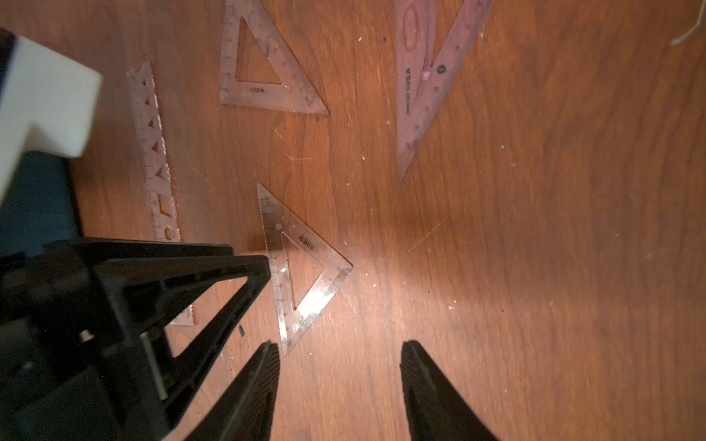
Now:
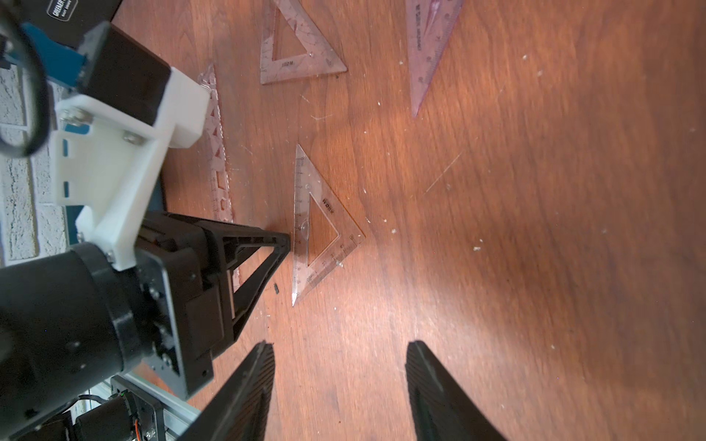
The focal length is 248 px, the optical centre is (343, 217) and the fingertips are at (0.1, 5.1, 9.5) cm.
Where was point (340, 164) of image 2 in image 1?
[319, 211]
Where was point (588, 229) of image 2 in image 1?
[539, 300]
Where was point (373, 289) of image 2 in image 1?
[351, 337]
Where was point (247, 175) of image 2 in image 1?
[202, 205]
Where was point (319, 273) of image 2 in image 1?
[295, 324]
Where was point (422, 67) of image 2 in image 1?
[410, 133]
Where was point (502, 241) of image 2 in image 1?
[473, 304]
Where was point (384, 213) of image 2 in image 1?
[365, 267]
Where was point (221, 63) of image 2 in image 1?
[162, 63]
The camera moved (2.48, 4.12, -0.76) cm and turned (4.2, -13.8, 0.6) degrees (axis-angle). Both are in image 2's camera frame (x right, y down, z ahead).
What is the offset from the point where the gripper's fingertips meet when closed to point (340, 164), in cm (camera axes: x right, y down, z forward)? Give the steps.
In image 1: (319, 211)
Lens distortion: small
Without the rotation = (319, 211) rotated by (-4.2, 13.8, -0.6) degrees = (379, 229)
Shift in y = 229 - 164 = 65 px
Pixels from centre = 229 - 217 = 12 px
Depth = (focal length * move down - pixels from centre * move ahead) / shift = (248 * 4.12 - 12 * (-0.76)) / 65 = (1021.76 - (-9.12)) / 65 = 1030.88 / 65 = 15.9 cm
Right of the camera ≈ -0.2 cm
Down from the camera ≈ -3.2 cm
Offset = (right, down, depth) - fingertips = (-0.2, -3.2, 15.9) - (0.1, 5.1, 9.5) = (-0.3, -8.3, 6.4) cm
Between the fingers? no
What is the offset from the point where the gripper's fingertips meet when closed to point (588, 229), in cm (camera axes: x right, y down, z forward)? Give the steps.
In image 1: (539, 300)
Lens distortion: small
Without the rotation = (539, 300) rotated by (-4.2, 13.8, -0.6) degrees = (673, 345)
Shift in y = 345 - 229 = 116 px
Pixels from centre = 345 - 217 = 128 px
Depth = (focal length * move down - pixels from centre * move ahead) / shift = (248 * 4.12 - 128 * (-0.76)) / 116 = (1021.76 - (-97.28)) / 116 = 1119.04 / 116 = 9.6 cm
Right of the camera = (x - centre x) * depth / focal length = (588 - 343) * 9.6 / 248 = 9.5 cm
Down from the camera = (y - centre y) * depth / focal length = (229 - 217) * 9.6 / 248 = 0.5 cm
Offset = (right, down, depth) - fingertips = (9.5, 0.5, 9.6) - (0.1, 5.1, 9.5) = (9.4, -4.6, 0.1) cm
Between the fingers? no
